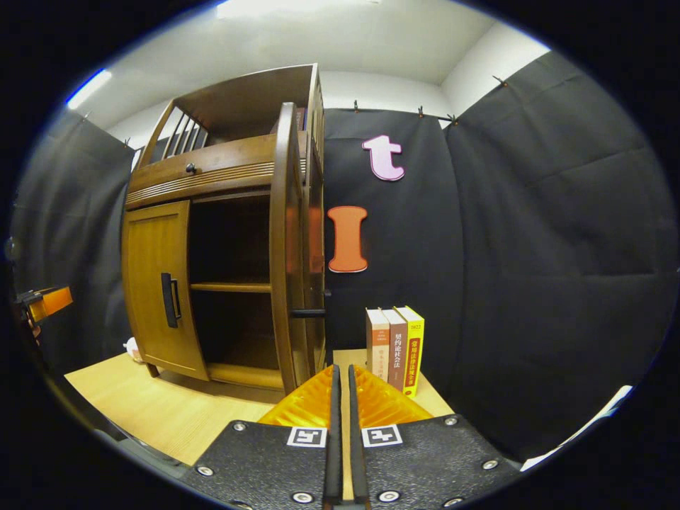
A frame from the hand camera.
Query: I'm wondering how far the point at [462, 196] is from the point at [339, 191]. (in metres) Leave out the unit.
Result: 0.617
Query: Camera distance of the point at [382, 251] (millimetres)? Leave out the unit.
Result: 991
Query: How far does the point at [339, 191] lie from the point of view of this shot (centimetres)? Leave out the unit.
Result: 100.7
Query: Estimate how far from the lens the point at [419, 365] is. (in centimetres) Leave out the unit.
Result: 49.0
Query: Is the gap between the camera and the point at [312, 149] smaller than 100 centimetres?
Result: Yes.
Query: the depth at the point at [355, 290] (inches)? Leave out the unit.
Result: 38.8
